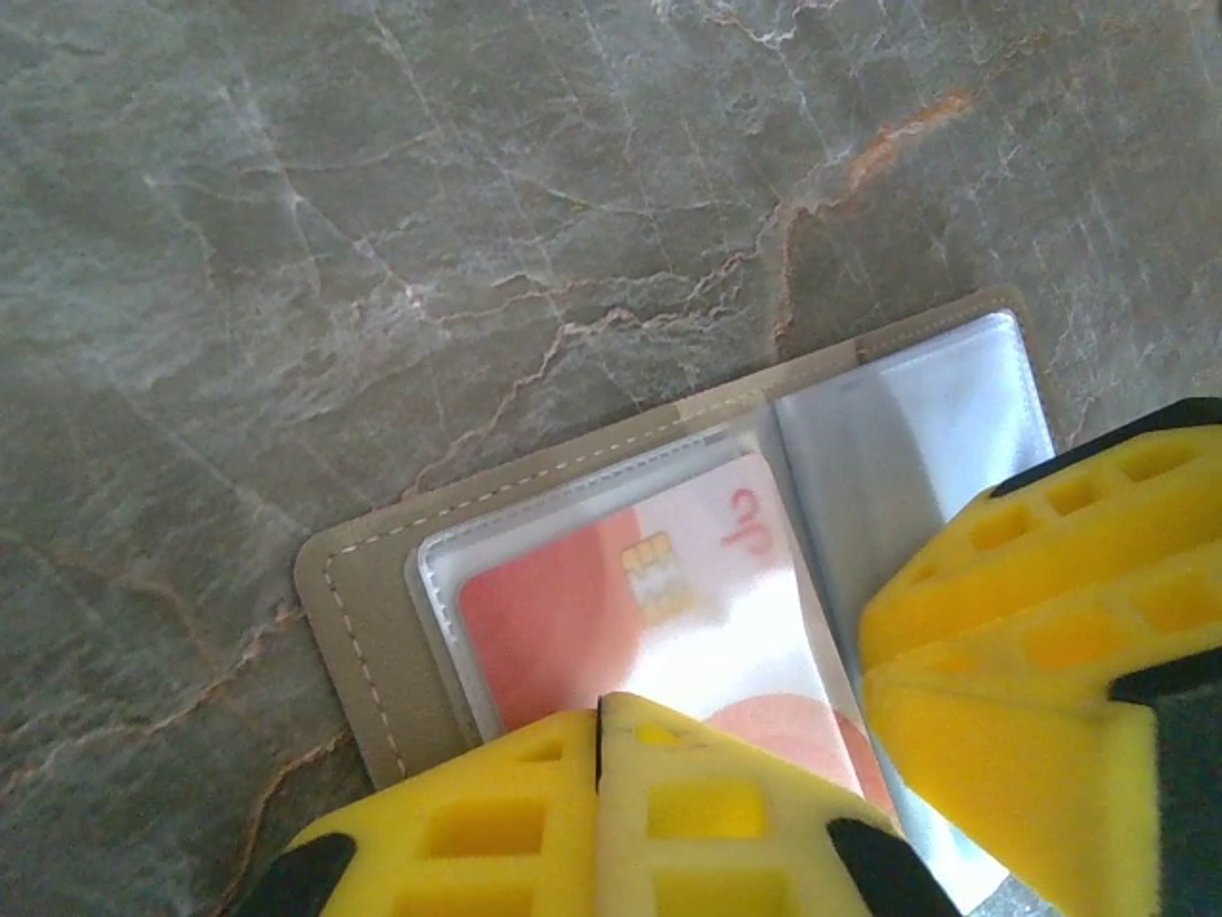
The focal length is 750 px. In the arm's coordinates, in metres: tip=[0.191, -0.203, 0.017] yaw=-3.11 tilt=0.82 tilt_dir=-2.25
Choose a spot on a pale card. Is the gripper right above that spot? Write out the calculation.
Pale card: pixel (611, 612)
Spot straight below the gripper: (570, 725)
Gap right in the image ≈ 0.004 m
Gap up in the image ≈ 0.015 m
Image right, in the arm's axes = (cos(yaw), sin(yaw)) = (cos(-3.11), sin(-3.11)) = (-1.000, -0.032)
Image up, in the arm's axes = (-sin(yaw), cos(yaw)) = (0.032, -1.000)
Move = gap right × image right + gap up × image up = 0.004 × (-1.000, -0.032) + 0.015 × (0.032, -1.000) = (-0.004, -0.015) m
New position = tip + move = (0.191, -0.203) + (-0.004, -0.015) = (0.187, -0.218) m
Length of the move = √((-0.004)² + (-0.015)²) = 0.016 m
Lined up (within 0.02 m)? 0.016 < 0.02, so yes
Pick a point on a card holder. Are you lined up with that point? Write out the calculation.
Card holder: pixel (365, 595)
Spot straight below the gripper: (570, 725)
Gap right in the image ≈ -0.028 m
Gap up in the image ≈ 0.019 m
Image right, in the arm's axes = (cos(yaw), sin(yaw)) = (cos(-3.11), sin(-3.11)) = (-1.000, -0.032)
Image up, in the arm's axes = (-sin(yaw), cos(yaw)) = (0.032, -1.000)
Move = gap right × image right + gap up × image up = -0.028 × (-1.000, -0.032) + 0.019 × (0.032, -1.000) = (0.029, -0.018) m
New position = tip + move = (0.191, -0.203) + (0.029, -0.018) = (0.220, -0.221) m
Length of the move = √(0.029² + (-0.018)²) = 0.034 m
Lined up (within 0.02 m)? 0.034 ≥ 0.02, so no
